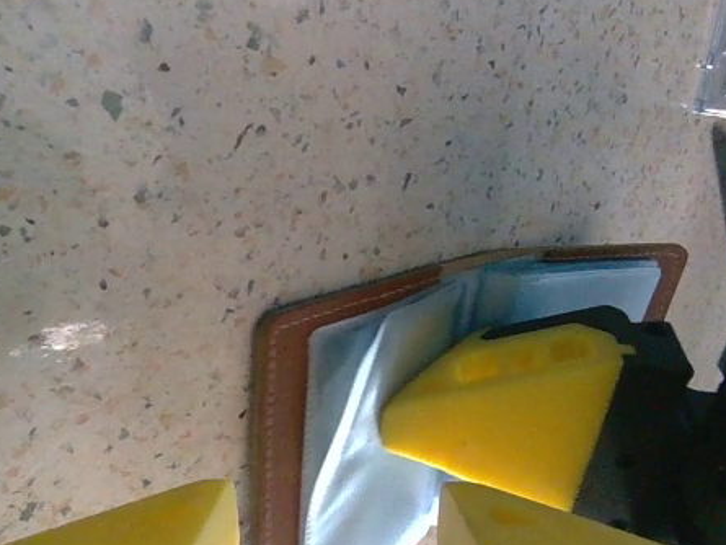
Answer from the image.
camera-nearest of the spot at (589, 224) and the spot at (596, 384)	The spot at (596, 384)
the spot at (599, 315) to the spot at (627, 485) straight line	44 mm
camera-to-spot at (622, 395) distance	156 mm
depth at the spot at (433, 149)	151 mm
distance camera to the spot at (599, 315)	175 mm
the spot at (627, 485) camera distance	161 mm
